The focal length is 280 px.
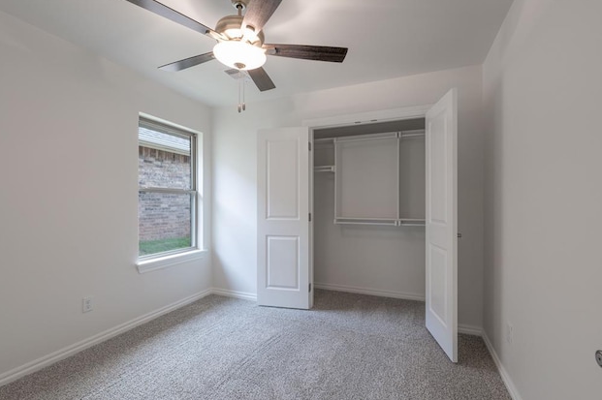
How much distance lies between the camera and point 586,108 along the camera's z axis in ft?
3.48

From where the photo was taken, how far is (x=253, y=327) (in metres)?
2.73

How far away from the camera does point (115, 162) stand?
8.53 ft

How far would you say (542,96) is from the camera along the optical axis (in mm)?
1391

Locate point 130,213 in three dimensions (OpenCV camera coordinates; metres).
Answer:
(-1.69, 0.13, 2.74)

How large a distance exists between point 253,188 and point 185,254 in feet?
3.77

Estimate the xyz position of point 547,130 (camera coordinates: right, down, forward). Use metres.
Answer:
(1.19, -0.34, 1.35)

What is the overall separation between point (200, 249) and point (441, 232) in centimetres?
289

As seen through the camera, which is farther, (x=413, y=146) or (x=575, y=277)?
(x=413, y=146)

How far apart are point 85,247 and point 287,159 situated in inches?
82.1

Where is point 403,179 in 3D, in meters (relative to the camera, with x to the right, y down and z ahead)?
(1.32, -0.26, 3.59)

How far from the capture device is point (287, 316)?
3.01 m

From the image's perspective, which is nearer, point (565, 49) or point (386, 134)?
point (565, 49)

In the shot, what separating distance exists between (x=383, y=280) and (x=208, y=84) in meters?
3.17

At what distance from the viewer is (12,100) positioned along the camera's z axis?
1.93 meters

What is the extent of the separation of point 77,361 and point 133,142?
193 centimetres

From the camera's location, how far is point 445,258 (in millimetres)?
2230

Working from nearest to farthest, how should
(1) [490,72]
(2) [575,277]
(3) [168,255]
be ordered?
(2) [575,277] < (1) [490,72] < (3) [168,255]

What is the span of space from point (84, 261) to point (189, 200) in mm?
1439

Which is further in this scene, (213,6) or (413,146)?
(413,146)

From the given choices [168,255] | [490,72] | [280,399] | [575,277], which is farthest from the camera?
[168,255]

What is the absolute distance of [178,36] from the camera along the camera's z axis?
215 cm

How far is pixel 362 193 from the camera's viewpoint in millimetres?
3778
